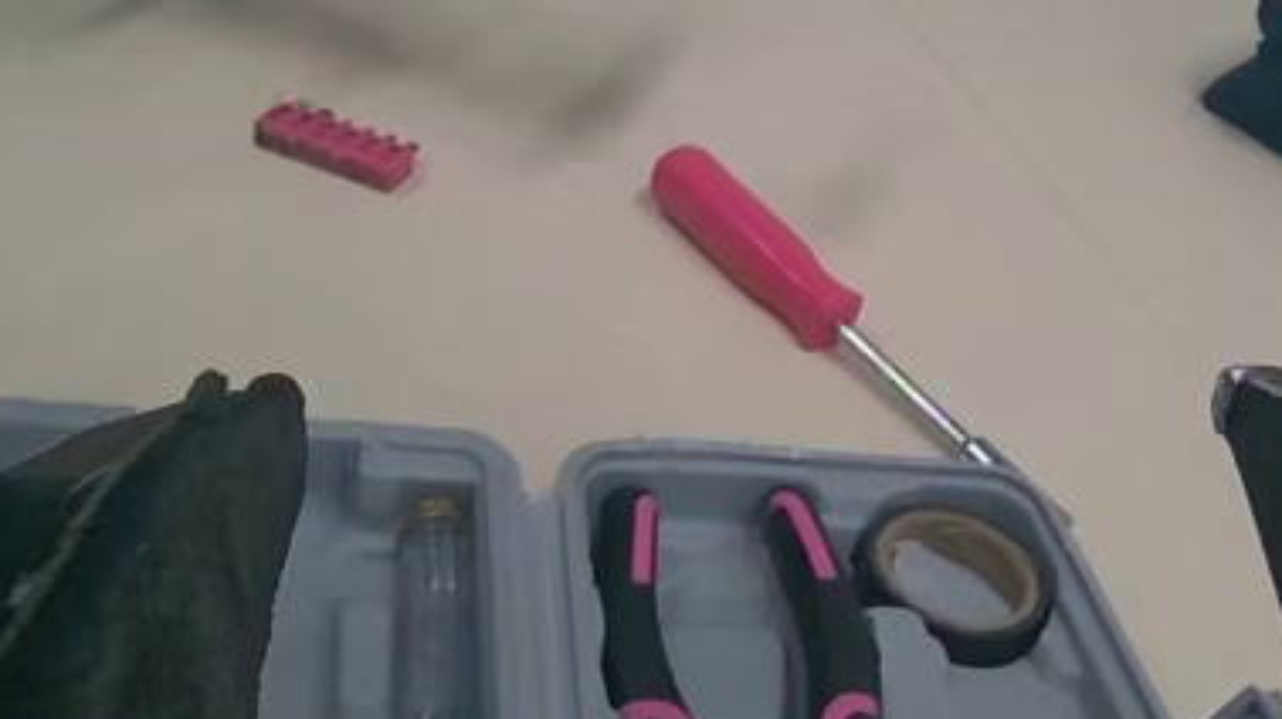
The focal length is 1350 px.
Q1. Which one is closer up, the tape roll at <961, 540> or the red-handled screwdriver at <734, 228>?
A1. the tape roll

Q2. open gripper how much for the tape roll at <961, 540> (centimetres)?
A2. 4 cm

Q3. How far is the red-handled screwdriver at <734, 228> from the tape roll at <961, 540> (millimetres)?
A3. 129 mm

